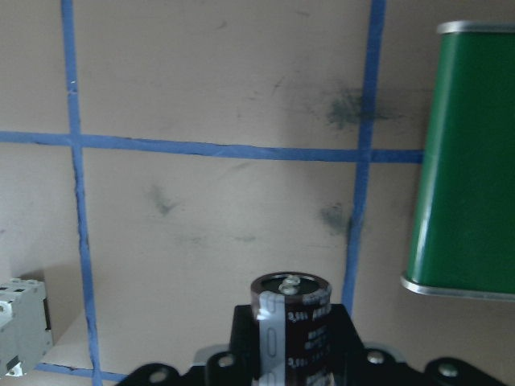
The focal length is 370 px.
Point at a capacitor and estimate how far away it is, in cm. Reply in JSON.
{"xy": [290, 301], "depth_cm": 12.7}
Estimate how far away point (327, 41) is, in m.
0.275
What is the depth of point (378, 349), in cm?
11.6
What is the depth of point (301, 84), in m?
0.285
